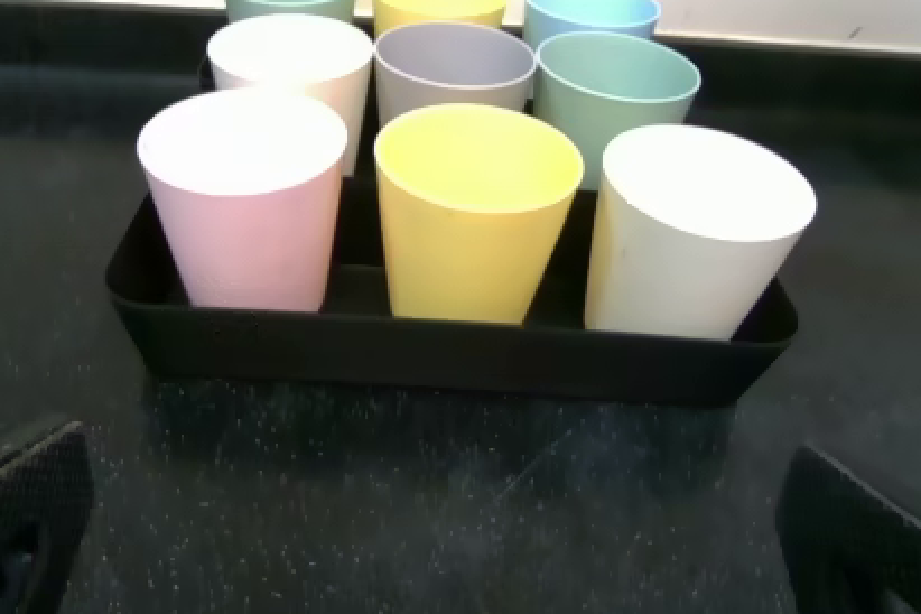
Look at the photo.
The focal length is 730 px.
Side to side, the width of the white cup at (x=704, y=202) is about 6.5 centimeters.
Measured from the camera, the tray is 27.1 centimeters away.
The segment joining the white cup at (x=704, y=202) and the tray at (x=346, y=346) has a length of 14.5 centimeters.
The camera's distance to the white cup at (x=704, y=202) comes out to 27.2 centimeters.
